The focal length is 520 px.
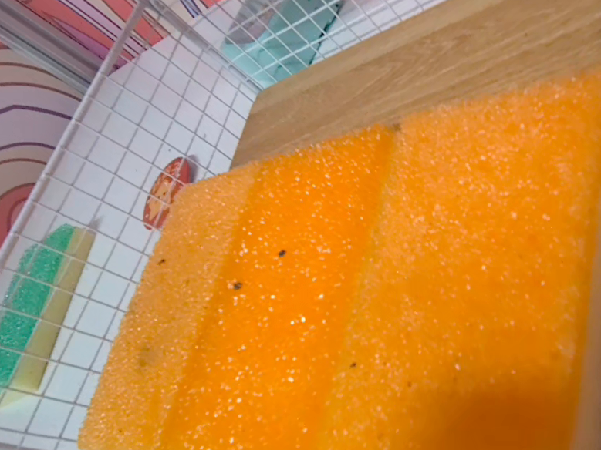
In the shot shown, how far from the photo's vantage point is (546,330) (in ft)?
0.329

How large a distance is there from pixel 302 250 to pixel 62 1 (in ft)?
1.970

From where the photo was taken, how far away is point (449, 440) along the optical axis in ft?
0.355

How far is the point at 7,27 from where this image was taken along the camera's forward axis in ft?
2.300

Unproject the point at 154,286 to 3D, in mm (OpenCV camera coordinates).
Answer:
(-60, 25, 254)

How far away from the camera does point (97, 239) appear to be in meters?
0.452

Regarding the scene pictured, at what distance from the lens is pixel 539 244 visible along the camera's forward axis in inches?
4.32

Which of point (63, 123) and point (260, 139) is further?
point (63, 123)

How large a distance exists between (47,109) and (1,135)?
0.185 ft

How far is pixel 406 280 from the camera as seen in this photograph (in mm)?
138

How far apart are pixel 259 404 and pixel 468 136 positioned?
0.319ft

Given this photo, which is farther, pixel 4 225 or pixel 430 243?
pixel 4 225

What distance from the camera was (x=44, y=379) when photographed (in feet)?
1.310

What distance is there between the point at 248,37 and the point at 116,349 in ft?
0.565

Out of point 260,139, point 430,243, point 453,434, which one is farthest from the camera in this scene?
point 260,139

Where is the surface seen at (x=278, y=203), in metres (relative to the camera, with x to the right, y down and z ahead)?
(-0.006, -0.007, 0.206)

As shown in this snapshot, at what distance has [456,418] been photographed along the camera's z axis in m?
0.109

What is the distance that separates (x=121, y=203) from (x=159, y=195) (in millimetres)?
78

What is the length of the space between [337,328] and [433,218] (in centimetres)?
4.1

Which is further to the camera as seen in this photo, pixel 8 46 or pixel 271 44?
pixel 8 46

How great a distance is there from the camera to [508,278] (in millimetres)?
112

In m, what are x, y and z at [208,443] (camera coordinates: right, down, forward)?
(-0.026, 0.064, 0.176)

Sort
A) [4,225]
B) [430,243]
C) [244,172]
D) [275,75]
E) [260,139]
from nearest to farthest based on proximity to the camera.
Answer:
[430,243]
[244,172]
[260,139]
[275,75]
[4,225]
